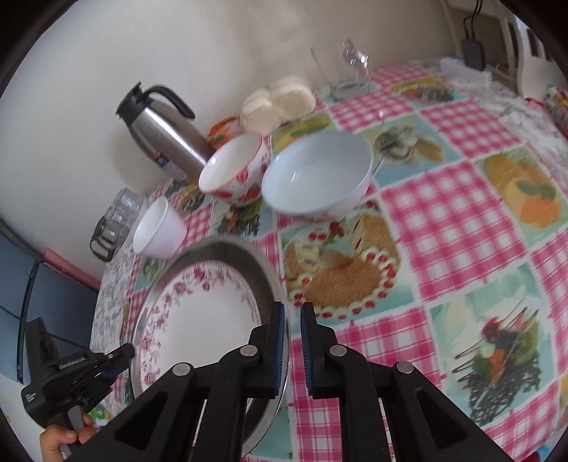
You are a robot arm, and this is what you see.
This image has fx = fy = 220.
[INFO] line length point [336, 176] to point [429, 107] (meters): 0.217
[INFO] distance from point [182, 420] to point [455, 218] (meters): 0.235
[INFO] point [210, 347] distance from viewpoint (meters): 0.193
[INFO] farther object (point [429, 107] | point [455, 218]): point [429, 107]
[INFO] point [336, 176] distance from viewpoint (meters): 0.211
